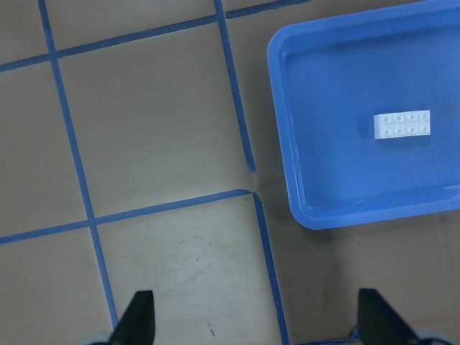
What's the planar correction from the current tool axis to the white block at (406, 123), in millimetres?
214 millimetres right, then 93 millimetres up

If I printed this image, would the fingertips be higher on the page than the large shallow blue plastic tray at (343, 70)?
no

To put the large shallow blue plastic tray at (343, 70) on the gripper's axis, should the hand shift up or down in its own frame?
up

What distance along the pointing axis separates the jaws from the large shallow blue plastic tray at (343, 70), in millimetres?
about 306 millimetres

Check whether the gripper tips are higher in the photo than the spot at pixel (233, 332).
yes

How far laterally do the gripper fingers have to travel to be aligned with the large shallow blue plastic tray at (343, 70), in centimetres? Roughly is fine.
14 centimetres right

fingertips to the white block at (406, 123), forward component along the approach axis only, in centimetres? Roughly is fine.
about 28 centimetres

